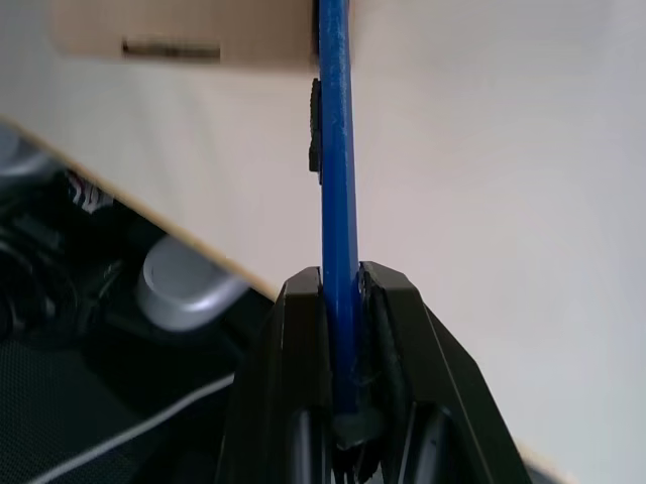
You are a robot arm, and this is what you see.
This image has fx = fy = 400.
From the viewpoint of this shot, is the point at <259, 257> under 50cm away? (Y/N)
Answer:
Y.
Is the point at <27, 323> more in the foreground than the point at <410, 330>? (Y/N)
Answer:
N.
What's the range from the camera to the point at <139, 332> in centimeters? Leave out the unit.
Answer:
34.9
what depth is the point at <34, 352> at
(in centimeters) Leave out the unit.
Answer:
31.6
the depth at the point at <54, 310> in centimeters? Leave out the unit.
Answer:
30.6
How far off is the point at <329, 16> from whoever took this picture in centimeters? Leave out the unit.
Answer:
9.5
